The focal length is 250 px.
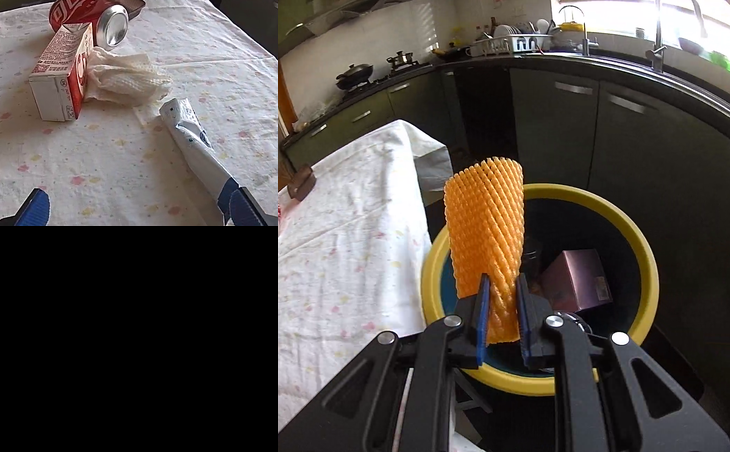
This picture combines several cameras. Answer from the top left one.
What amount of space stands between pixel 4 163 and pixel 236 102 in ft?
0.835

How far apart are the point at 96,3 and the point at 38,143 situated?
0.217 metres

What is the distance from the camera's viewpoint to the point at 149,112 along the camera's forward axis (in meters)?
0.248

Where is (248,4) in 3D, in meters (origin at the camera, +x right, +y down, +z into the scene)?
(0.444, -0.448, 0.863)

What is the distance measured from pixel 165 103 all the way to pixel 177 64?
8.6cm

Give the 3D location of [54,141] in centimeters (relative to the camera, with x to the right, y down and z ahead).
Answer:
(-7.5, 2.5, 20.8)

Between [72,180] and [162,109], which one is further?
[162,109]

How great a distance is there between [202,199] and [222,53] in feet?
0.846

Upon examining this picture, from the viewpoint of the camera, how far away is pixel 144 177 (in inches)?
7.52

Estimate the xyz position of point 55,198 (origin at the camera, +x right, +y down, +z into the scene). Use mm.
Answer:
(-63, 64, 169)

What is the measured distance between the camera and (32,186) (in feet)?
0.568

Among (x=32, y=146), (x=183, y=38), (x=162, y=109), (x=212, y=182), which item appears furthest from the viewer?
(x=183, y=38)

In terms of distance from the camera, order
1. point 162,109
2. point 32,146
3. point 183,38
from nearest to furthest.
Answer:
point 32,146 < point 162,109 < point 183,38

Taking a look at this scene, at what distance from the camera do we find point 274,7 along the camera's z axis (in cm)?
76.8

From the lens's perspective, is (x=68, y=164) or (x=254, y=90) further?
(x=254, y=90)

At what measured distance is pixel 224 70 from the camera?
32.7cm

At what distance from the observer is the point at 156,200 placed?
17.6 cm

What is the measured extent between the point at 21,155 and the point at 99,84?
10.4 cm

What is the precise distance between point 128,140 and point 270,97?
205mm

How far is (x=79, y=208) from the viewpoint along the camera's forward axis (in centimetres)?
16.6

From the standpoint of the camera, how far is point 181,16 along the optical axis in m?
0.452

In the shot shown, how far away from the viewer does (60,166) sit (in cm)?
19.0

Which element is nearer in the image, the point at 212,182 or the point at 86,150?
the point at 212,182
